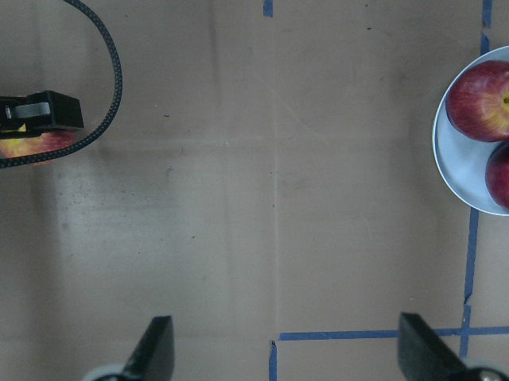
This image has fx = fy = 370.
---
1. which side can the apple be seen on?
right
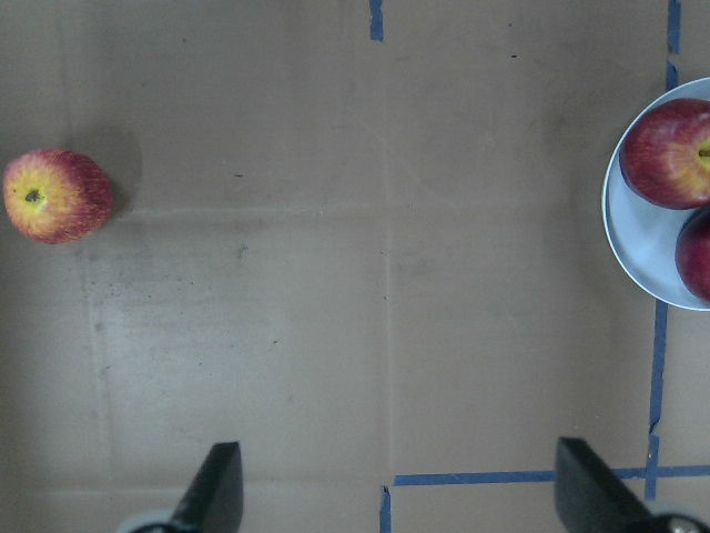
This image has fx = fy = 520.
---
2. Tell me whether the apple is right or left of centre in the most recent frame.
left
